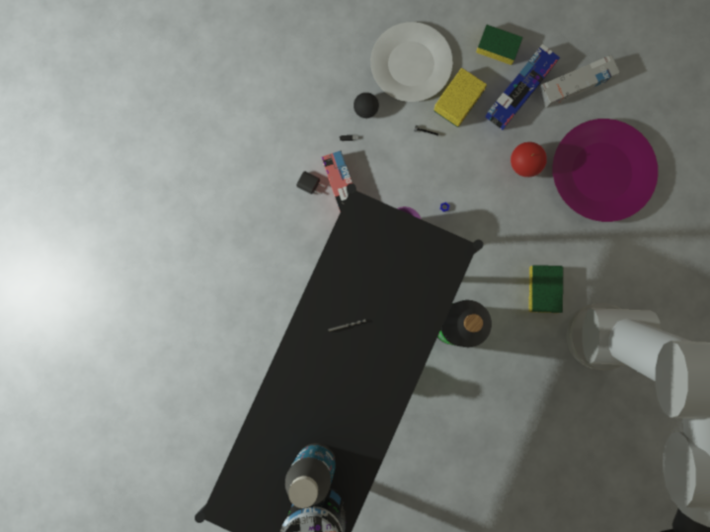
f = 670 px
Operator: What's the as-the-crow-flies distance from the plate at column 605, row 170 to the sponge at column 546, row 288, in metres? Tell me briefly.
Robot: It's about 0.30 metres.
Operator: Between the point at column 387, row 460 and the point at column 150, row 474, what's the distance, in metres? Tell me briefly.
Robot: About 0.51 metres apart.
Operator: Checking: how far is the sponge at column 546, row 288 from my camera right now, in metres? Tell me briefly.
Robot: It's roughly 1.42 metres from the lens.
